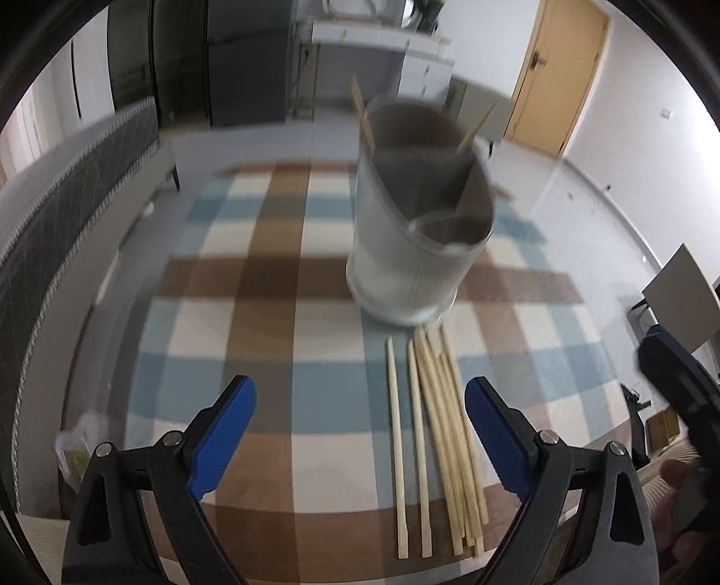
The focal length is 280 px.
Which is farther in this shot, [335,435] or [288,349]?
[288,349]

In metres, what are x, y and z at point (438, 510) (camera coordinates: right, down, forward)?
(0.059, 0.151, 0.160)

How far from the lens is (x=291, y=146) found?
3.951 ft

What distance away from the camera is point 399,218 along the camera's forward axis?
14.8cm

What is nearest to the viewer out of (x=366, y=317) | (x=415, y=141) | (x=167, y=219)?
(x=415, y=141)

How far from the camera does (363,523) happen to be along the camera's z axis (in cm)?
15.2

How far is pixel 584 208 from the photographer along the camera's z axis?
144.1 cm

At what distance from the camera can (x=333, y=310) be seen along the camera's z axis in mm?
254

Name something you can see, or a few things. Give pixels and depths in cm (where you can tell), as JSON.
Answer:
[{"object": "white divided utensil holder", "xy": [416, 234], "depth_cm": 15.2}, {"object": "grey bed", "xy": [68, 180]}, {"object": "checked tablecloth", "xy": [270, 324], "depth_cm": 23.7}]

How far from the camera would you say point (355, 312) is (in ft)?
0.837

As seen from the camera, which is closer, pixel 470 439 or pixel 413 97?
pixel 470 439

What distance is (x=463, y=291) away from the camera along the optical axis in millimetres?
287

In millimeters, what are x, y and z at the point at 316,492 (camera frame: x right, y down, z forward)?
(-30, 130, 162)

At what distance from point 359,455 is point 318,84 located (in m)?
2.269

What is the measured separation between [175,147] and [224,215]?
1.467 m

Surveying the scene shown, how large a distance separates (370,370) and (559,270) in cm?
33.6

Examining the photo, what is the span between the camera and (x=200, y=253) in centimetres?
27.6

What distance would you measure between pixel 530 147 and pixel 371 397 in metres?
3.051
